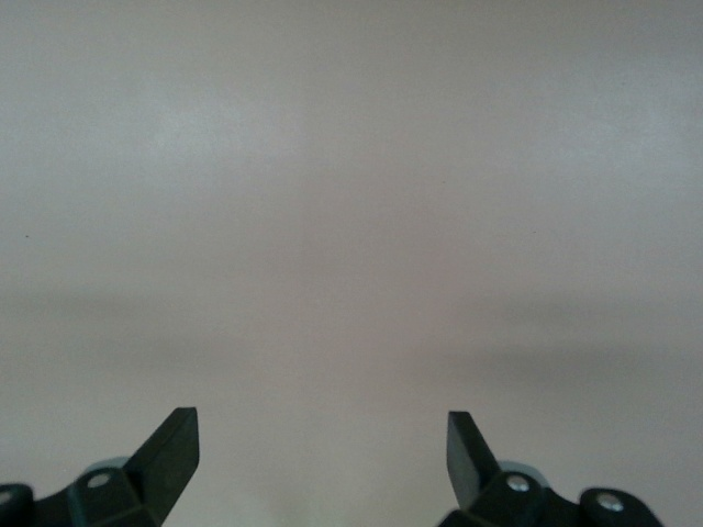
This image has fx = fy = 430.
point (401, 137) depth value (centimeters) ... 52.1
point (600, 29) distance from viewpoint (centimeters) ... 48.6
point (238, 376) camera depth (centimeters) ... 58.6
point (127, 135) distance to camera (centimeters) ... 54.1
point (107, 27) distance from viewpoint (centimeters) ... 52.0
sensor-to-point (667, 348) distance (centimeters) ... 54.0
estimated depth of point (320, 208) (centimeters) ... 54.1
